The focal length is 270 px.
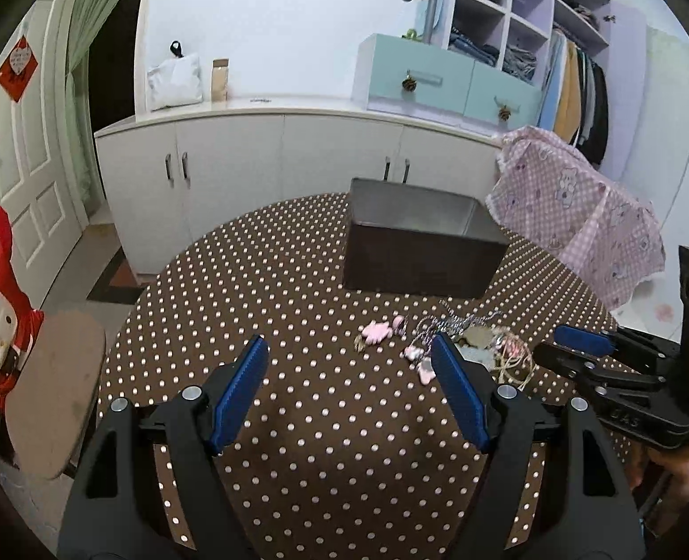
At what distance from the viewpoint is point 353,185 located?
0.248m

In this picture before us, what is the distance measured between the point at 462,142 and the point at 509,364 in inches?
33.04

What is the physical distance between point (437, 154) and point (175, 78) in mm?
1114

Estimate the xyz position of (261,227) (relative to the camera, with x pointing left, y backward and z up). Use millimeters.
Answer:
(92, -291, 57)

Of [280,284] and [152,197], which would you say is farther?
[152,197]

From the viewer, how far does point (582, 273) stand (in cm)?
58.0

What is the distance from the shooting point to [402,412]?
157mm

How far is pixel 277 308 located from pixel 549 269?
0.347 m

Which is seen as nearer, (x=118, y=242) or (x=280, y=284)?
(x=280, y=284)

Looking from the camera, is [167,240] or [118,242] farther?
[118,242]

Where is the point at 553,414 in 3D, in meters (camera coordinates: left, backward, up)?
(-0.066, -0.061, -0.044)

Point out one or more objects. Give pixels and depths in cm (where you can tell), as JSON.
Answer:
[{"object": "dark metal box", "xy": [418, 255], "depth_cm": 20.9}, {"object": "round brown dotted table", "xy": [303, 303], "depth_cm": 21.8}, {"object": "round stool", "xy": [51, 392]}]

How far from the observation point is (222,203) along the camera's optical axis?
2.812 ft

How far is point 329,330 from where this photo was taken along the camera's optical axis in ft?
0.659

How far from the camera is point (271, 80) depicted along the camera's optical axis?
942mm

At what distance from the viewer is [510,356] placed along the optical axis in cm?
18.8

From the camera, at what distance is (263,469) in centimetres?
12.1

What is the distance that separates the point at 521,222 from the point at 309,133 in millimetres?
774
